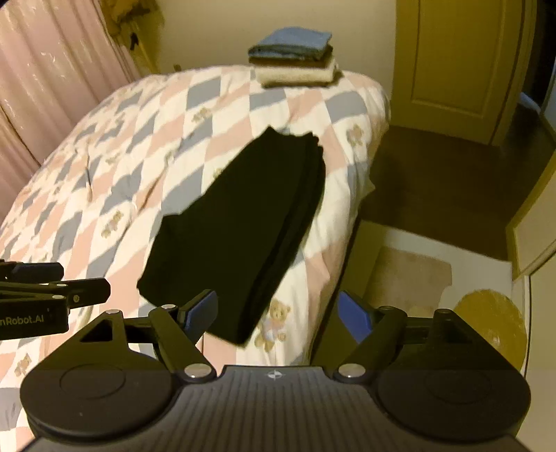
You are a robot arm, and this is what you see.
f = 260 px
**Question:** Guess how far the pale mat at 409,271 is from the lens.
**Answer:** 0.963 m.

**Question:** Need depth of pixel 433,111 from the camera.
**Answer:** 1.284 m.

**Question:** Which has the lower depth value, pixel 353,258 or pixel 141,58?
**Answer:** Pixel 353,258.

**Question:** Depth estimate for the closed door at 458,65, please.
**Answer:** 0.951 m.

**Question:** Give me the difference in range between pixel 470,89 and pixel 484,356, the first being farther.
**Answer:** 0.992 m.

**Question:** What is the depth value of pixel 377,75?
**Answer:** 1.436 m.

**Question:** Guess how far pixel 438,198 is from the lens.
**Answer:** 1.140 m.

